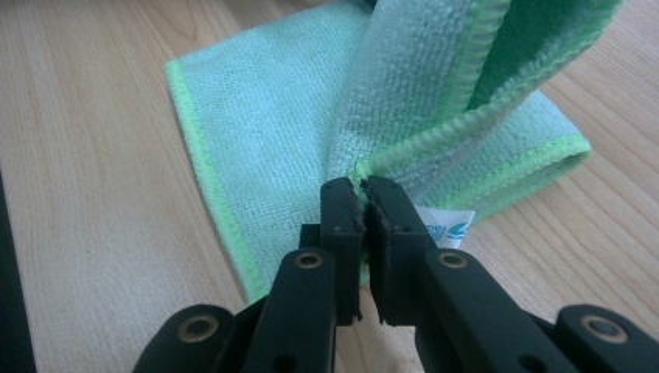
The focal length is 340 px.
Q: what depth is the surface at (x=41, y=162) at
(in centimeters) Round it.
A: That's 14 centimeters.
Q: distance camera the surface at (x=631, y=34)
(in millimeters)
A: Maybe 159 millimeters.
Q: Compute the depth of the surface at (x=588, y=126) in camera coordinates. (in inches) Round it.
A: Its depth is about 5 inches.
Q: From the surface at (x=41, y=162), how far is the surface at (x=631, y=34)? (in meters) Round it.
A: I get 0.27 meters.
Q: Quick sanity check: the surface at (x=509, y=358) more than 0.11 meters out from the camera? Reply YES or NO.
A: NO.
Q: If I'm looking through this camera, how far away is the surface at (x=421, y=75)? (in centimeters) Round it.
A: That's 9 centimeters.
